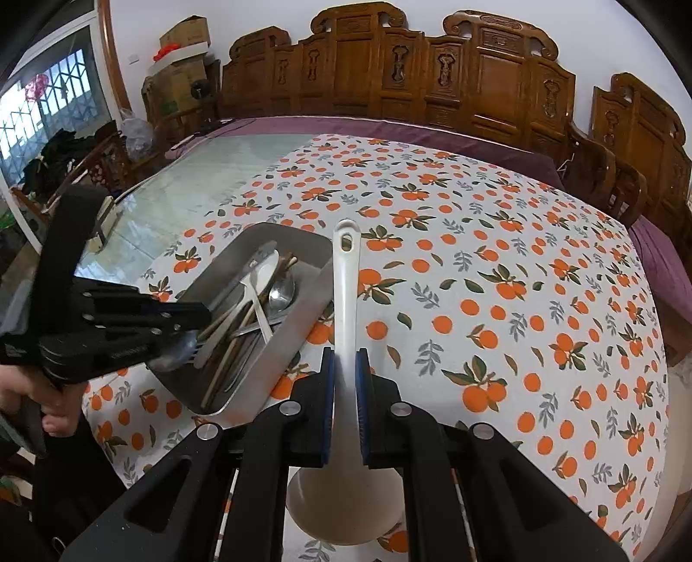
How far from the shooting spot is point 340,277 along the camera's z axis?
144mm

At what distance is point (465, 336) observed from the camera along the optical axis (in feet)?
0.810

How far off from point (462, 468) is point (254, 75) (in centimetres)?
194.6

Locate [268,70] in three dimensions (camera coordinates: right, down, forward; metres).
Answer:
(-0.466, -1.358, 1.160)

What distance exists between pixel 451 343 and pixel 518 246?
8.01 inches

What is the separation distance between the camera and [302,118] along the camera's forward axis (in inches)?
46.84

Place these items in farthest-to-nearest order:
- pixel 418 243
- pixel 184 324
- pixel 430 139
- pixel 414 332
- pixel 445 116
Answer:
pixel 445 116, pixel 430 139, pixel 418 243, pixel 414 332, pixel 184 324

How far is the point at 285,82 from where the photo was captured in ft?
3.853

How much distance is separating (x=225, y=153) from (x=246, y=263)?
564 millimetres

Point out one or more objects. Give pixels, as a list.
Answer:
- glossy glass tabletop (208,173)

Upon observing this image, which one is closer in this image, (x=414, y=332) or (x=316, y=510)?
(x=316, y=510)

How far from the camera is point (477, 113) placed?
85.6 cm

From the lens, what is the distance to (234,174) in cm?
54.2

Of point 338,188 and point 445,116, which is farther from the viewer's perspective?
point 445,116

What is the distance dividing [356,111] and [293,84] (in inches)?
17.99

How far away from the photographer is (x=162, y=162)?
134.1 cm

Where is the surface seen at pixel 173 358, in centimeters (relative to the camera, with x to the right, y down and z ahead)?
(-13.8, 5.4, 17.9)

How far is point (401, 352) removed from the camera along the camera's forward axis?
0.801 feet
